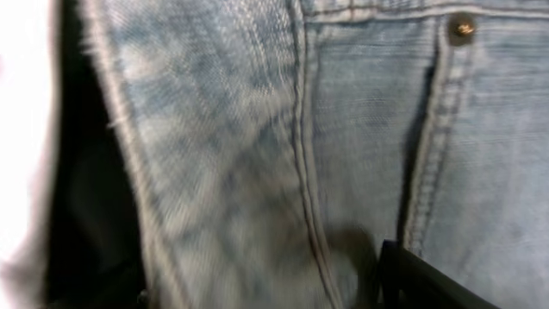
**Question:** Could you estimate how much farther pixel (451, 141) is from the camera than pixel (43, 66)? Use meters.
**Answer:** 0.029 m.

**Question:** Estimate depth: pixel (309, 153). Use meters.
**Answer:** 0.087 m.

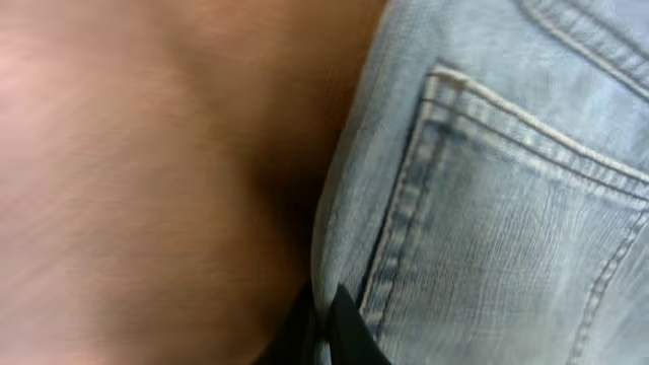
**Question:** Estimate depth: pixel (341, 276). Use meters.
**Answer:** 0.101 m.

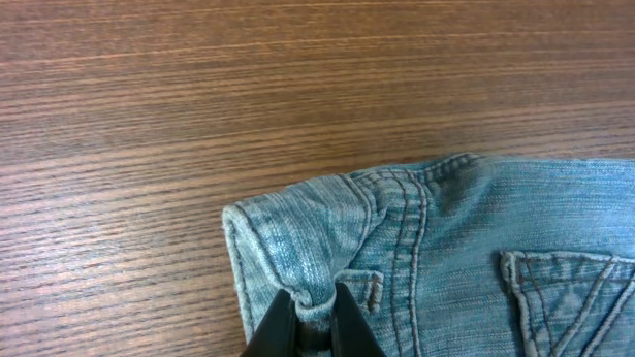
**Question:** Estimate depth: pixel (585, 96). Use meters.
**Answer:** 0.150 m.

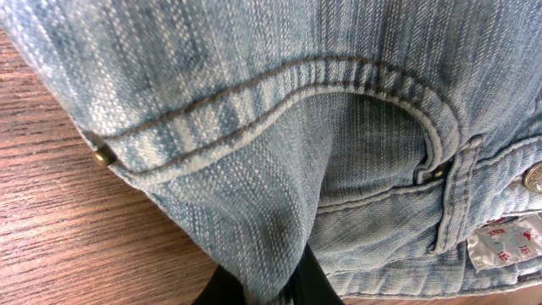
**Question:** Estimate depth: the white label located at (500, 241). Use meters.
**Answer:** 0.127 m.

